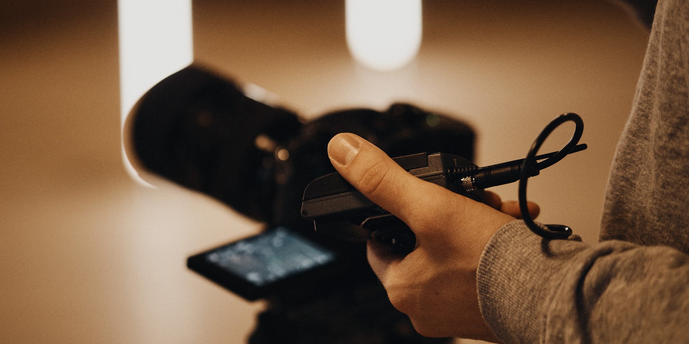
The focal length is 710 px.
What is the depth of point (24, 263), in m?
0.575
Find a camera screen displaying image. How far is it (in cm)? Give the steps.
Pixel: (260, 262)
Endpoints: (191, 269), (333, 252)
Span in pixels = √((333 − 191)² + (269 − 252)²) = 143 px
True span ≈ 8.5 cm
Distance from the camera = focal length × true span / span in pixels = 710 × 8.5 / 143 = 42.2 cm
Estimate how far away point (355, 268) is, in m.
0.448
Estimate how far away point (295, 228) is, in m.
0.459
